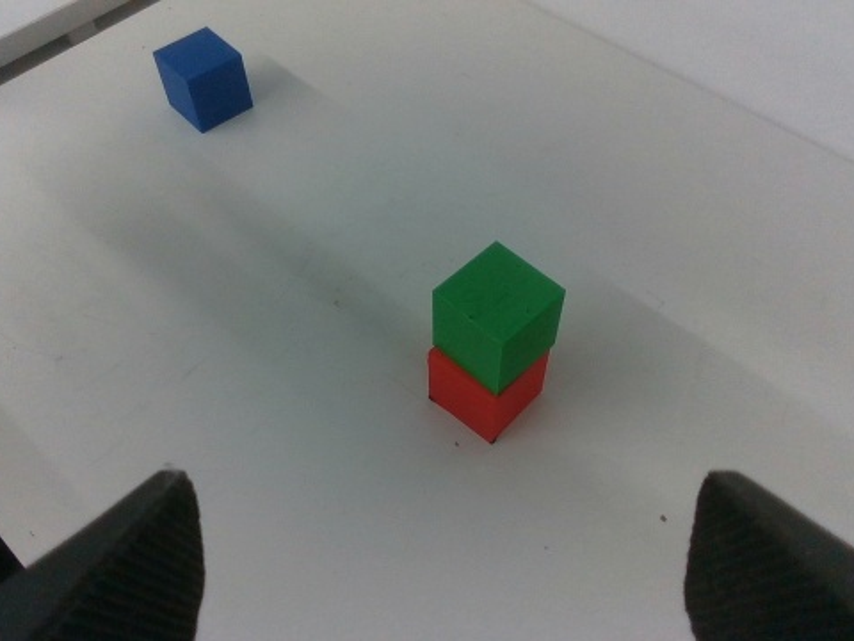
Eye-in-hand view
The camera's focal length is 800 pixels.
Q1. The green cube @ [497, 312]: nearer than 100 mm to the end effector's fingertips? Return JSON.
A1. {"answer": false}

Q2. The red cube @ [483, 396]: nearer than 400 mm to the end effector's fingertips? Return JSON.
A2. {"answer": true}

